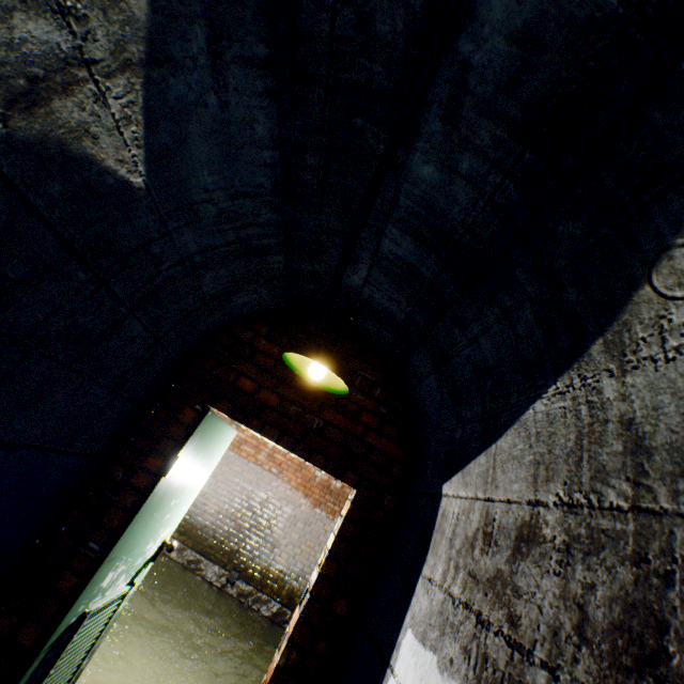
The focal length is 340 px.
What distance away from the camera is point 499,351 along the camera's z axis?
132 cm

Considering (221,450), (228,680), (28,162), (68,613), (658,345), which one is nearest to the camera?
(658,345)

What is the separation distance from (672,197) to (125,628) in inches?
247

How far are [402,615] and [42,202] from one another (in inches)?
77.0

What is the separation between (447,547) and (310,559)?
5.69 metres

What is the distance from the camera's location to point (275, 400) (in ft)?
7.34

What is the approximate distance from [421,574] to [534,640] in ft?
2.42

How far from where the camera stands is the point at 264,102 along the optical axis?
110cm

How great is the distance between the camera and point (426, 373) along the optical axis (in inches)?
78.5

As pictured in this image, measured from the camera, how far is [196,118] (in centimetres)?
109

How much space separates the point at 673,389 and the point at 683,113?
1.75ft

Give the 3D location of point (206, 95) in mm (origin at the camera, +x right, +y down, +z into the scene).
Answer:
(-415, -755, 1049)

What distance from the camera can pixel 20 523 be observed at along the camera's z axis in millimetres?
1615

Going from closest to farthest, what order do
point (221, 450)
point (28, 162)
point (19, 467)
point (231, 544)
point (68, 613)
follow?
point (28, 162)
point (19, 467)
point (68, 613)
point (221, 450)
point (231, 544)

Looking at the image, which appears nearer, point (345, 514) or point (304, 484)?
point (345, 514)

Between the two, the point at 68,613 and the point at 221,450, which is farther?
the point at 221,450

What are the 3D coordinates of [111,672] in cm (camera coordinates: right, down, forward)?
(-238, 341, 353)

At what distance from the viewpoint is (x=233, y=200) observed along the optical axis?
1.45 m

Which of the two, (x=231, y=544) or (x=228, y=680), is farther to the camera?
(x=231, y=544)

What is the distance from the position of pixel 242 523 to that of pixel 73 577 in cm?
488

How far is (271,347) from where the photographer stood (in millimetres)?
2371

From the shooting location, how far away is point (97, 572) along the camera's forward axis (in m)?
1.86

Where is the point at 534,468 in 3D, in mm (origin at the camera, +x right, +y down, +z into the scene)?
(587, 386, 1041)
